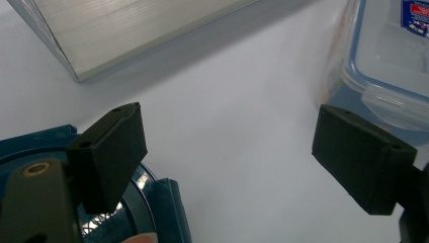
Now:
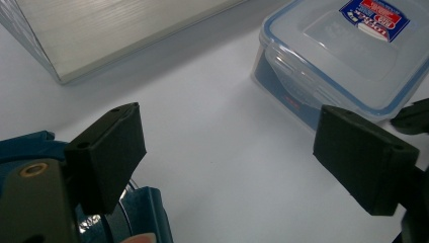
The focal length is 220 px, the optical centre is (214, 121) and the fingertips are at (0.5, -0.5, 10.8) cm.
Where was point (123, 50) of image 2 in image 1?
[138, 49]
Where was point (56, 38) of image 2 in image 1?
[73, 38]
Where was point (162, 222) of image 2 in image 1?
[180, 213]
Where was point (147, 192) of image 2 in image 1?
[166, 184]
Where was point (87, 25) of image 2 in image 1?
[102, 26]
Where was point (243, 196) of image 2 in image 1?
[253, 192]
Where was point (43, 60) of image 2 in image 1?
[62, 58]
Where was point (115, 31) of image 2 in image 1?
[129, 31]
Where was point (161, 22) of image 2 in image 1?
[173, 22]
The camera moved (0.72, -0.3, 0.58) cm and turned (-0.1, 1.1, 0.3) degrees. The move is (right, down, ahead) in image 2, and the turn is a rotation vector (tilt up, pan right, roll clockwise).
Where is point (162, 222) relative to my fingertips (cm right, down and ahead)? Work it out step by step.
Match in image 1: (180, 213)
Lens distortion: small
Without the rotation = (180, 213) rotated by (0.1, -1.1, -0.3) degrees = (176, 213)
Parallax in x = 176 - 162 = 14 px
Pixels from centre = 176 - 214 = -38 px
Depth = (focal length * move right - pixels from centre * move ahead) / parallax = (220 * 0.72 - (-38) * 0.58) / 14 = (158.4 - (-22.04)) / 14 = 180.44 / 14 = 12.9 cm
Right of the camera = (x - centre x) * depth / focal length = (162 - 214) * 12.9 / 220 = -3.0 cm
Down from the camera = (y - centre y) * depth / focal length = (222 - 121) * 12.9 / 220 = 5.9 cm
From the fingertips = (right, down, depth) - fingertips = (-3.0, 5.9, 12.9) - (0.5, -0.5, 10.8) = (-3.5, 6.4, 2.1) cm
Between the fingers? no
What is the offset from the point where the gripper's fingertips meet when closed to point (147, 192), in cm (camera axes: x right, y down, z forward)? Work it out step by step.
Match in image 1: (166, 184)
Lens distortion: small
Without the rotation = (166, 184) rotated by (0.1, -1.1, -0.3) degrees = (162, 184)
Parallax in x = 162 - 147 = 15 px
Pixels from centre = 162 - 214 = -52 px
Depth = (focal length * move right - pixels from centre * move ahead) / parallax = (220 * 0.72 - (-52) * 0.58) / 15 = (158.4 - (-30.16)) / 15 = 188.56 / 15 = 12.6 cm
Right of the camera = (x - centre x) * depth / focal length = (147 - 214) * 12.6 / 220 = -3.8 cm
Down from the camera = (y - centre y) * depth / focal length = (192 - 121) * 12.6 / 220 = 4.1 cm
From the fingertips = (right, down, depth) - fingertips = (-3.8, 4.1, 12.6) - (0.5, -0.5, 10.8) = (-4.3, 4.6, 1.8) cm
Between the fingers? no
